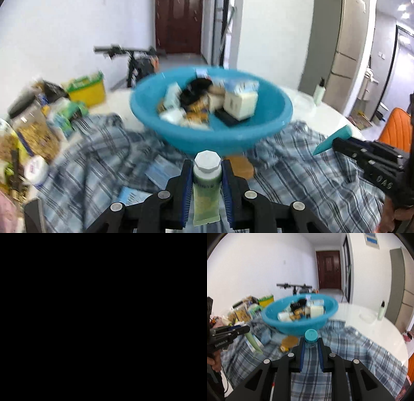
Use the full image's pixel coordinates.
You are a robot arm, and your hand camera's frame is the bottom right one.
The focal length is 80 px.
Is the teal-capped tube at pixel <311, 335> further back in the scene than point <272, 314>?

No

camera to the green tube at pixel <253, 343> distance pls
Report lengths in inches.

Approx. 7.3 in

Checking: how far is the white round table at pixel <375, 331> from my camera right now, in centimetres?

Approx. 26.3 cm

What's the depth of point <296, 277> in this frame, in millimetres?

Approx. 1635 mm

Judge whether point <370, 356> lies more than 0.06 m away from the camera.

Yes

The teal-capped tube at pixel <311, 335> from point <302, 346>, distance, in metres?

Approx. 0.026 m

